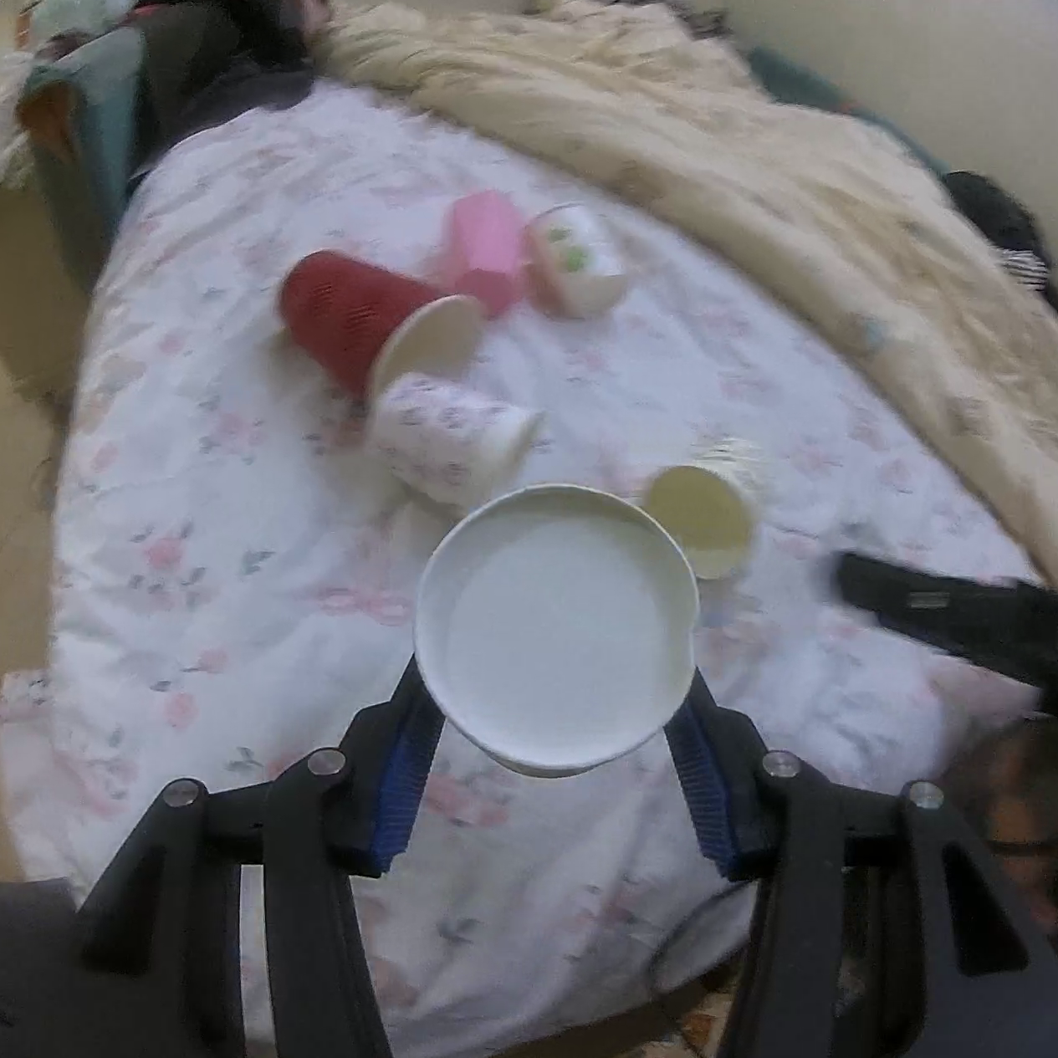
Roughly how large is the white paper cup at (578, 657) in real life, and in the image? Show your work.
True span ≈ 5.0 cm
Endpoints: (480, 509), (637, 745)
Span in pixels = sqrt((637 - 480)^2 + (745 - 509)^2) = 283 px
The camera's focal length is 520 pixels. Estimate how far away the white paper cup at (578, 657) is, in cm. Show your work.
Depth = focal length * true span / span in pixels = 520 * 5.0 / 283 = 9.2 cm
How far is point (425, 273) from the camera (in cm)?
36.1
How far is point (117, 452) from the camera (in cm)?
21.5
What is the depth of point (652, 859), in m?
0.21
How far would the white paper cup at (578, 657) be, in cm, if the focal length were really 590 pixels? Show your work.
Depth = focal length * true span / span in pixels = 590 * 5.0 / 283 = 10.4 cm
